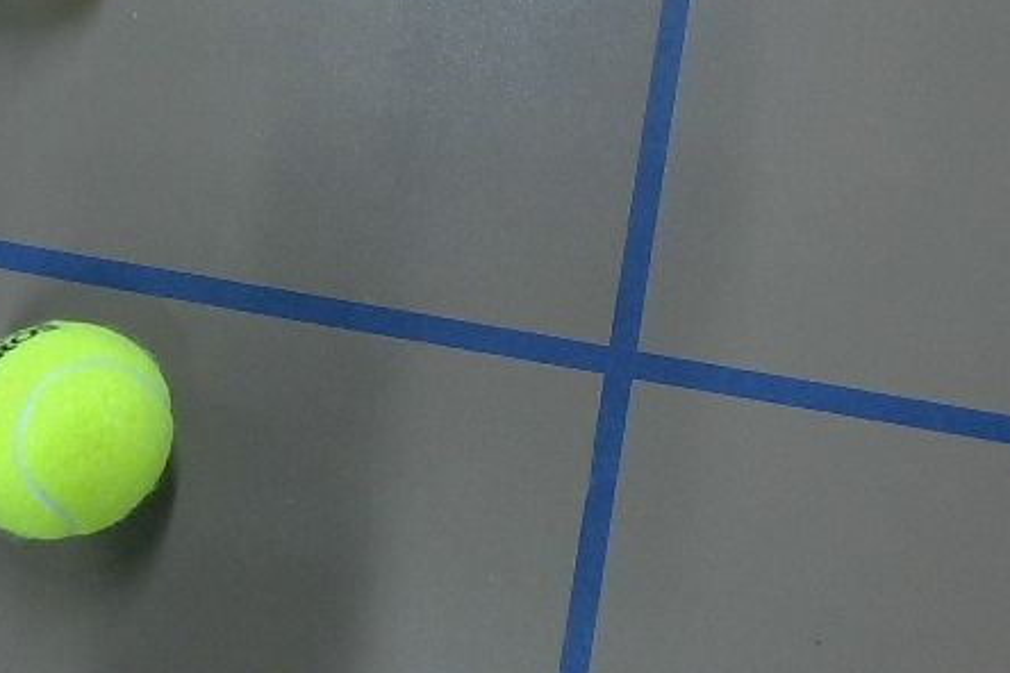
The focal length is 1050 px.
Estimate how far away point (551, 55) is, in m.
0.392
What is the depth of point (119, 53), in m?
0.390
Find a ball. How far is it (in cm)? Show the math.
Pixel: (60, 424)
Opposite edges: (59, 321), (59, 537)
Size in the image = 537 - 321 = 216 px
Physical size ≈ 6.6 cm
Distance from the camera = focal length * physical size / size in the image = 1050 * 6.6 / 216 = 32.1 cm
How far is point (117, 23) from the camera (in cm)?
39.2
